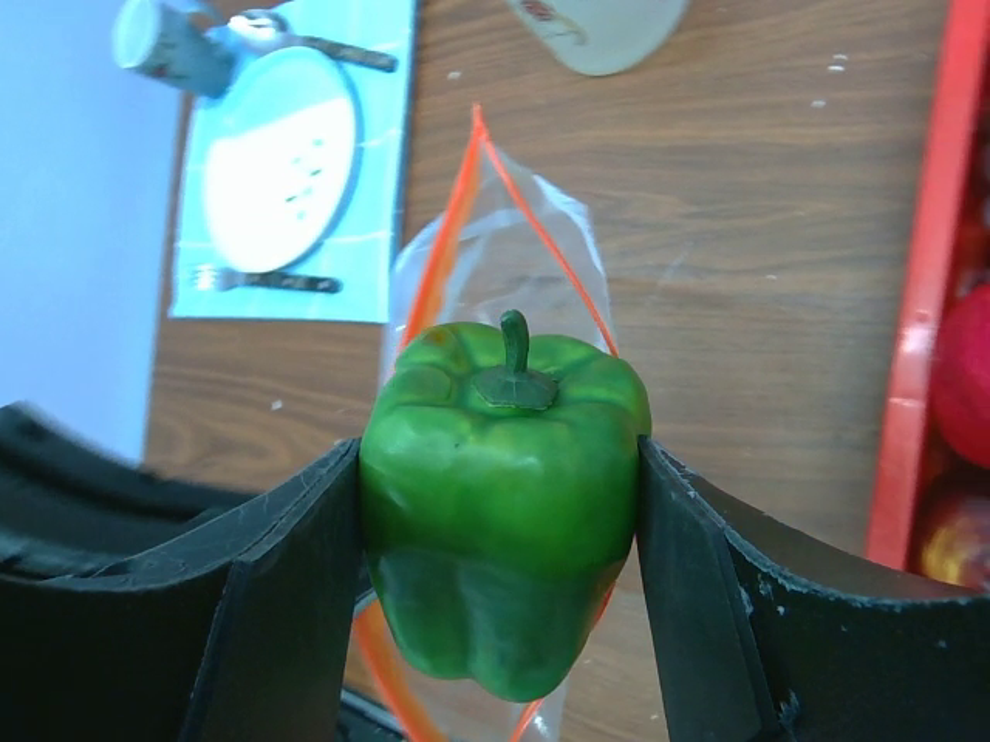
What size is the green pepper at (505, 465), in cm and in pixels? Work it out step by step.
True size ≈ 8.8 cm
Opposite edges: (435, 675), (549, 335)
Size in the image = √((549 - 435)² + (675 - 335)²) = 359 px
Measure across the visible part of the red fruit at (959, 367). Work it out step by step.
True size ≈ 5.7 cm
Opposite edges: (959, 302), (959, 455)
Size in the image = 455 - 302 = 153 px
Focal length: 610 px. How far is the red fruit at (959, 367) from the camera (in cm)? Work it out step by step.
Distance = focal length × true size / size in the image = 610 × 5.7 / 153 = 22.7 cm
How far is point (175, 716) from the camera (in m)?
0.064
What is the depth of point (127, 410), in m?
0.673
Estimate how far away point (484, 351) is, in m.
0.152
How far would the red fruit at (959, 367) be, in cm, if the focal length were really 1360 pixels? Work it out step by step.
Distance = focal length × true size / size in the image = 1360 × 5.7 / 153 = 50.7 cm
